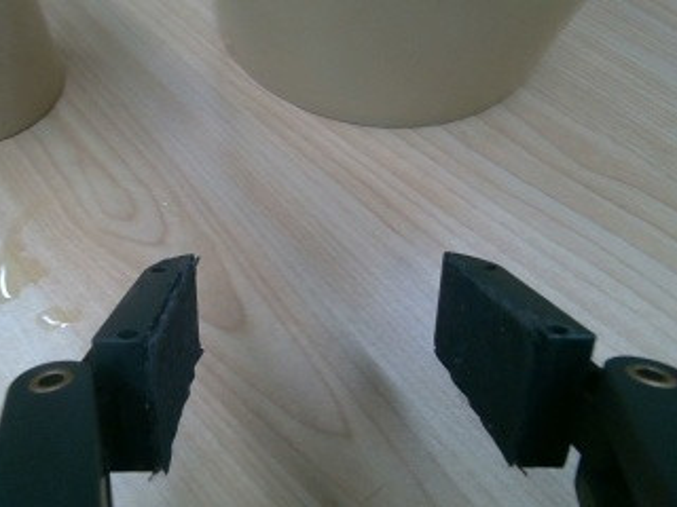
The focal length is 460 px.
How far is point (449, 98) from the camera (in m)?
0.151
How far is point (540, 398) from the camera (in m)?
0.067
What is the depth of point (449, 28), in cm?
12.5
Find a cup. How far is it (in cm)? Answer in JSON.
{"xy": [377, 62], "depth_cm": 13.6}
